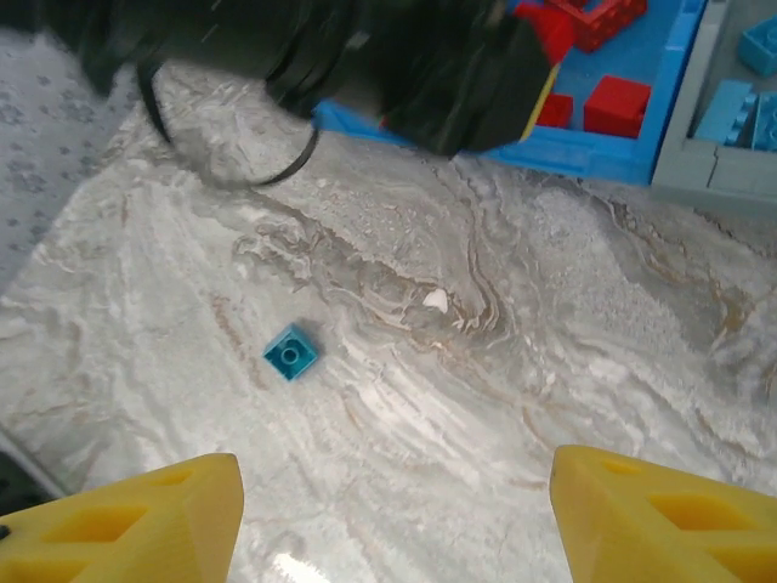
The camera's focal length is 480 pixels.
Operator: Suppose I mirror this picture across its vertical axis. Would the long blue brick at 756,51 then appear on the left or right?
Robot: left
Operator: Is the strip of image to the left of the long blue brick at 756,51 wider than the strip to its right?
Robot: yes
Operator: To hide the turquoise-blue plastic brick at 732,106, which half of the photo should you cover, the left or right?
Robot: right
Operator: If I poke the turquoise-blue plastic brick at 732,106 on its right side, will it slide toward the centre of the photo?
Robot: yes
